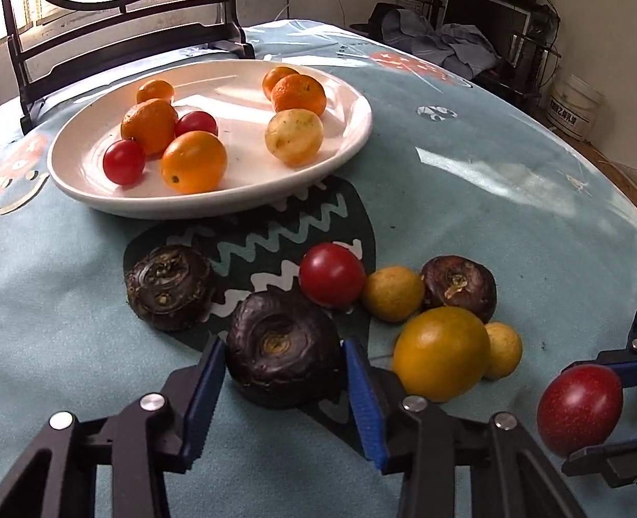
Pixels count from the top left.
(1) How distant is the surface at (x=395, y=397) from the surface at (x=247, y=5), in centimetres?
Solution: The actual distance between the surface at (x=247, y=5) and the surface at (x=395, y=397) is close to 126 cm.
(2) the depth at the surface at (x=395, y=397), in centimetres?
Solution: As far as I can tell, the surface at (x=395, y=397) is 8 cm from the camera.
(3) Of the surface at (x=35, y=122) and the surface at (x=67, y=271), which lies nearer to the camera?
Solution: Between the surface at (x=67, y=271) and the surface at (x=35, y=122), the nearer to the camera turns out to be the surface at (x=67, y=271).
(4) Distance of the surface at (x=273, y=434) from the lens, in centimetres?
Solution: From the lens, the surface at (x=273, y=434) is about 11 cm away.
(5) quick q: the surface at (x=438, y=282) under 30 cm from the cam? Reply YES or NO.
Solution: YES
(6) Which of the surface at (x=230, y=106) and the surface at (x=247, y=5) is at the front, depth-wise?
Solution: Of the surface at (x=230, y=106) and the surface at (x=247, y=5), the one in front from the camera's view is the surface at (x=230, y=106).
